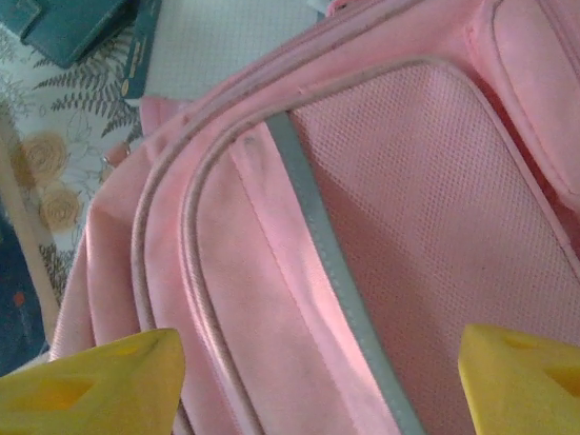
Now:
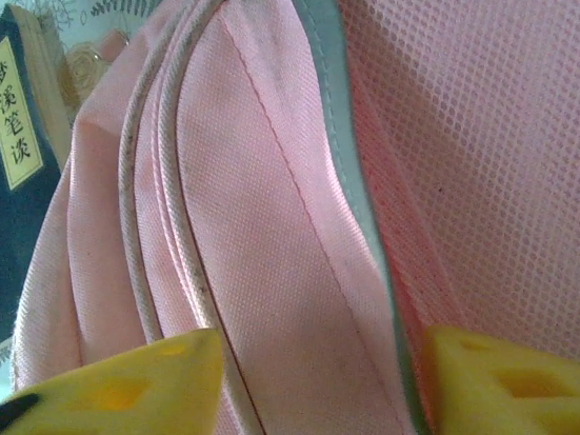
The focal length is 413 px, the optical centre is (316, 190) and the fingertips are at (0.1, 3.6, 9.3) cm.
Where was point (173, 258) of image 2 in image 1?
[190, 306]
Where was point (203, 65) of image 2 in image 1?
[216, 180]
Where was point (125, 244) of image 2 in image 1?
[137, 301]
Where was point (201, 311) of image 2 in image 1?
[215, 345]
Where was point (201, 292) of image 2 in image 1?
[214, 329]
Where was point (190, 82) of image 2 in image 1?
[207, 190]
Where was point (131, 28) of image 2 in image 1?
[91, 126]
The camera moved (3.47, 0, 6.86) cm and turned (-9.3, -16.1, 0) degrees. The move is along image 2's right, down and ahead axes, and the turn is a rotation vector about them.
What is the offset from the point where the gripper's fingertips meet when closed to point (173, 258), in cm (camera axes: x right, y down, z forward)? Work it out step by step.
Same point in image 1: (190, 306)
Lens distortion: small
With the camera's turn undone = (190, 306) rotated by (9.3, 16.1, 0) degrees = (312, 233)
Disparity in x = 312 - 173 = 139 px
Pixels from centre = 312 - 316 = -4 px
Depth = (focal length × move right - pixels from centre × move ahead) / disparity = (413 × 3.47 - (-4) × 6.86) / 139 = (1433.11 - (-27.44)) / 139 = 1460.55 / 139 = 10.5 cm
Right of the camera = (x - centre x) × depth / focal length = (173 - 316) × 10.5 / 413 = -3.6 cm
Down from the camera = (y - centre y) × depth / focal length = (258 - 190) × 10.5 / 413 = 1.7 cm
Offset = (right, down, depth) - fingertips = (-3.6, 1.7, 10.5) - (0.1, 3.6, 9.3) = (-3.7, -1.9, 1.2) cm
Between the fingers? no
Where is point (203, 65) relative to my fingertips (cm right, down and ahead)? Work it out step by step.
Same point in image 1: (216, 180)
Lens distortion: small
With the camera's turn undone = (216, 180) rotated by (9.3, 16.1, 0) degrees = (334, 113)
Disparity in x = 334 - 203 = 131 px
Pixels from centre = 334 - 316 = 18 px
Depth = (focal length × move right - pixels from centre × move ahead) / disparity = (413 × 3.47 - 18 × 6.86) / 131 = (1433.11 - 123.48) / 131 = 1309.63 / 131 = 10.0 cm
Right of the camera = (x - centre x) × depth / focal length = (203 - 316) × 10.0 / 413 = -2.7 cm
Down from the camera = (y - centre y) × depth / focal length = (65 - 190) × 10.0 / 413 = -3.0 cm
Offset = (right, down, depth) - fingertips = (-2.7, -3.0, 10.0) - (0.1, 3.6, 9.3) = (-2.8, -6.6, 0.7) cm
Between the fingers? no
